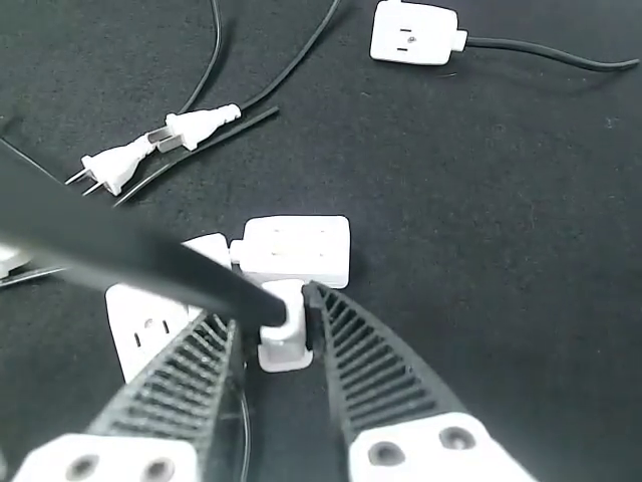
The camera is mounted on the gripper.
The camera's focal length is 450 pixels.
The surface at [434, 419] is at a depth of 8.4 centimetres.
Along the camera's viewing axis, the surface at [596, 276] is 22.2 centimetres out.
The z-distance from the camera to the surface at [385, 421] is 8.7 centimetres.
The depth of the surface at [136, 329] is 18.2 centimetres.
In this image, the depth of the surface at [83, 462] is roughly 7.6 centimetres.
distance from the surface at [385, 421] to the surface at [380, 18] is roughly 25.0 centimetres
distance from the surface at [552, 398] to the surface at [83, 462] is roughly 18.5 centimetres
